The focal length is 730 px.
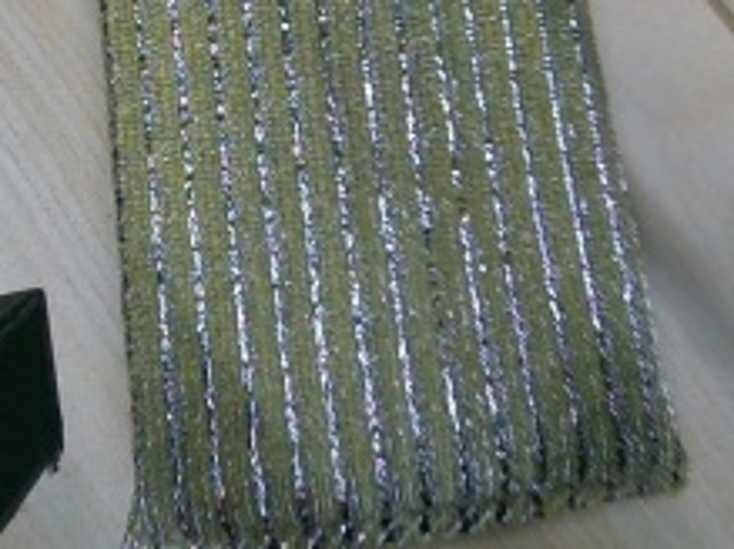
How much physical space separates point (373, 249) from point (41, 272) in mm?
62

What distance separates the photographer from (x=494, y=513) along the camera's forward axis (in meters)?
0.132

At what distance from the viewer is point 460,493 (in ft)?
0.432

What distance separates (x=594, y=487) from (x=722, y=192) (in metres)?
0.061

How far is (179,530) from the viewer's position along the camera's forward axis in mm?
128

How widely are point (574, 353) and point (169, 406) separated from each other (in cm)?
7.5

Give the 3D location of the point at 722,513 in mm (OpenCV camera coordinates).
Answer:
(65, 44, 135)

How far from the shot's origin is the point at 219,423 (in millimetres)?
131

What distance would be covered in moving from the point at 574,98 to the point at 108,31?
0.301 feet

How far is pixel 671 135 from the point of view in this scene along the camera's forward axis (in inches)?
5.60

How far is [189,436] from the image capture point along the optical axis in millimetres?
130

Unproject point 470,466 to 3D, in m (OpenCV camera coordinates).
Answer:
(0.019, 0.035, 0.132)

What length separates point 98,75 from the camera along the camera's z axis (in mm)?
140

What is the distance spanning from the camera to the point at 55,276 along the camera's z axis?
0.441 feet

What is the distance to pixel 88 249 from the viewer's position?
135mm

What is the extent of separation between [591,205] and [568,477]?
0.166ft

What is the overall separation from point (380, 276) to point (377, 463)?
0.112 ft

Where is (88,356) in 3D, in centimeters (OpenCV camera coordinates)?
(-5.1, 1.5, 13.3)
